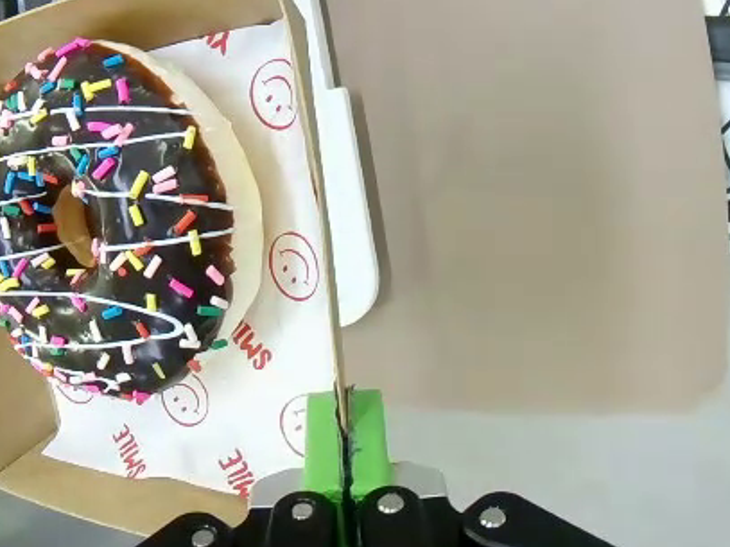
### I'm checking: pixel (477, 115) further than 70 cm from the camera? Answer yes or no.
No

### Which is the more faraway one, pixel (314, 60) or pixel (388, 386)? Answer in a sentence.
Pixel (388, 386) is further.

### What's the depth to pixel (709, 422), in cm? Answer in a sentence.
Pixel (709, 422) sits about 114 cm away.

### Which is more close to camera, pixel (646, 456) or pixel (212, 395)? Answer in a sentence.
The closer one is pixel (212, 395).

